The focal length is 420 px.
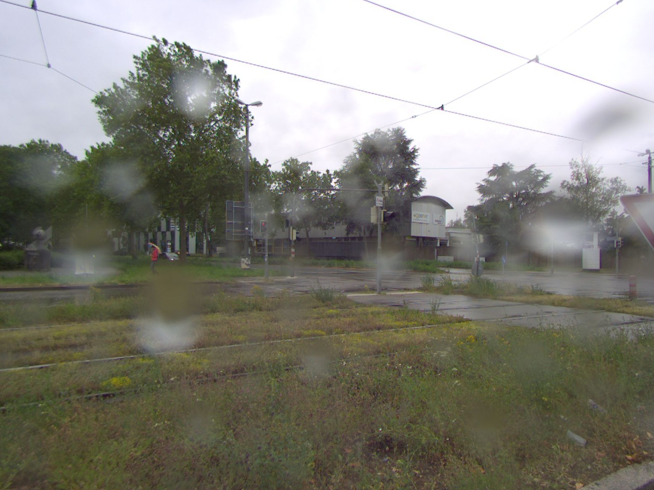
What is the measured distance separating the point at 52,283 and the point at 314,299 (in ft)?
32.0

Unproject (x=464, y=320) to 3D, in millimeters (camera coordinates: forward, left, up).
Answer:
(8446, -2795, -1470)

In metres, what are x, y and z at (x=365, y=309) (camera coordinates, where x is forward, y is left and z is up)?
(9.41, -0.87, -1.41)

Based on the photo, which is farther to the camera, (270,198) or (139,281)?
(270,198)

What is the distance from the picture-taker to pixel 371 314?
8.85 meters

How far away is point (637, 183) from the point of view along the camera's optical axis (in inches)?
1767

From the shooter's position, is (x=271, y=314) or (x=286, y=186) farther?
(x=286, y=186)

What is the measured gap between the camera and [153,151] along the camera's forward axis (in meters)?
35.9

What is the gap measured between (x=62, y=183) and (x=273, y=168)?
26026 mm

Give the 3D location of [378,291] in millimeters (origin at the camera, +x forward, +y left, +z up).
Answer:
(14309, -1773, -1523)

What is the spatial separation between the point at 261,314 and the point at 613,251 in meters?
6.26

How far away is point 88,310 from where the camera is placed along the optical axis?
8789mm

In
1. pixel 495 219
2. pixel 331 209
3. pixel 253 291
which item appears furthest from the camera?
pixel 331 209

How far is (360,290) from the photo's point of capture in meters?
14.6

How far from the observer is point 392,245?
61436mm

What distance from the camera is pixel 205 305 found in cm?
991

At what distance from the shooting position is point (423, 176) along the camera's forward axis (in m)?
57.2

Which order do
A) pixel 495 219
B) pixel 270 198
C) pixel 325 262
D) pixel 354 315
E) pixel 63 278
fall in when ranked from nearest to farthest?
pixel 354 315 → pixel 63 278 → pixel 325 262 → pixel 495 219 → pixel 270 198

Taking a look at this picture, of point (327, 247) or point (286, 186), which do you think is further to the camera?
point (327, 247)

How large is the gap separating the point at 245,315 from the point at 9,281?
34.6 feet

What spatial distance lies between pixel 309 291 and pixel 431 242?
4741 centimetres

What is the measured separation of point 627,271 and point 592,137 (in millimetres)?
11009

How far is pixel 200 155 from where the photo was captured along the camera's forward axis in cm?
3213
